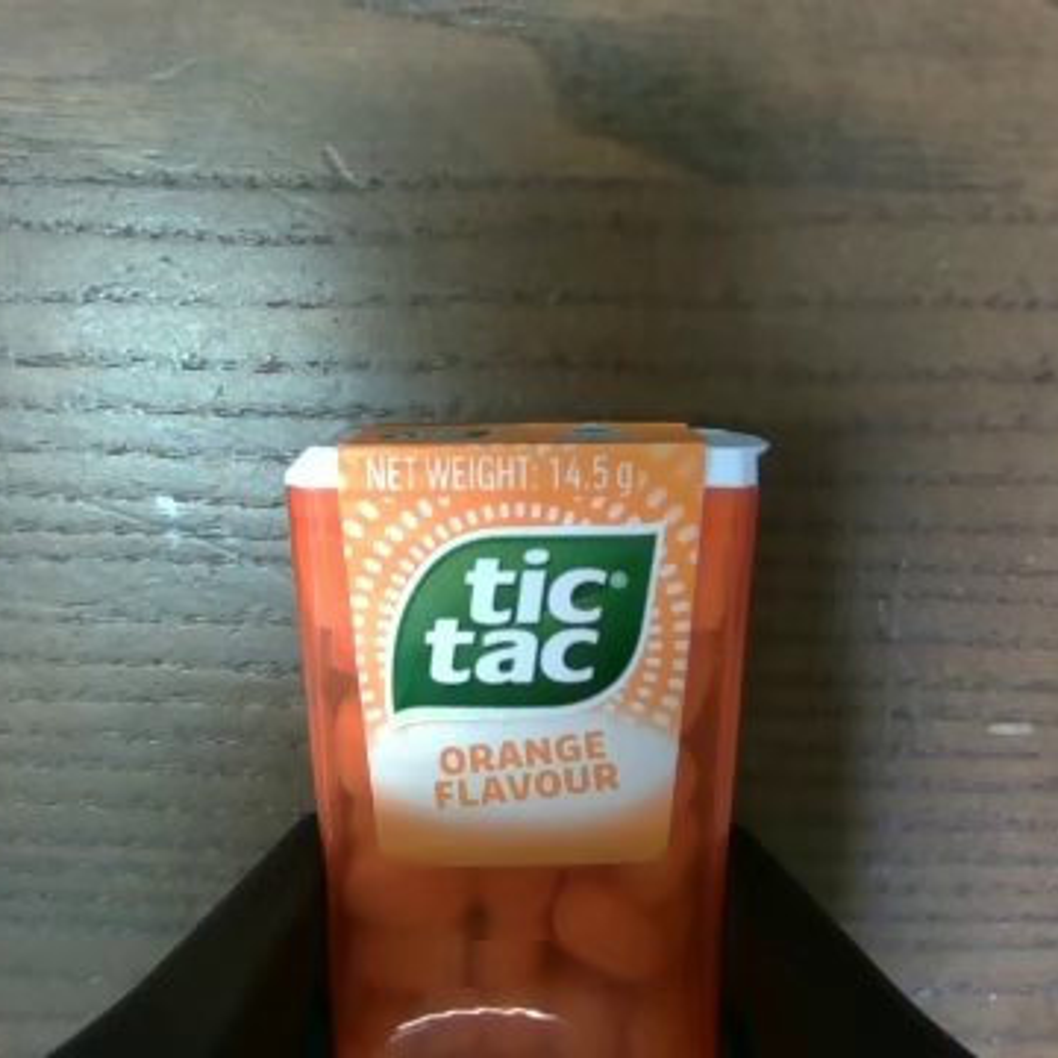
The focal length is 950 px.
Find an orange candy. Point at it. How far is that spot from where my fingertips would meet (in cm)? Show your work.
Where the fingertips would meet: pixel (510, 882), depth ≈ 9.7 cm
Orange candy: pixel (606, 930), depth ≈ 7.7 cm
Ahead = object depth − fingertip depth = 7.7 − 9.7 = -2.0 cm
Right of the fingertips ≈ 0.8 cm
Down from the fingertips ≈ -0.3 cm
Distance = √(ahead² + right² + down²) = √((-2.0)² + 0.8² + (-0.3)²) = 2.2 cm
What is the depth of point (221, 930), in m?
0.074
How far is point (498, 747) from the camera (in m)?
0.074
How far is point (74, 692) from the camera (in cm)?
9.3
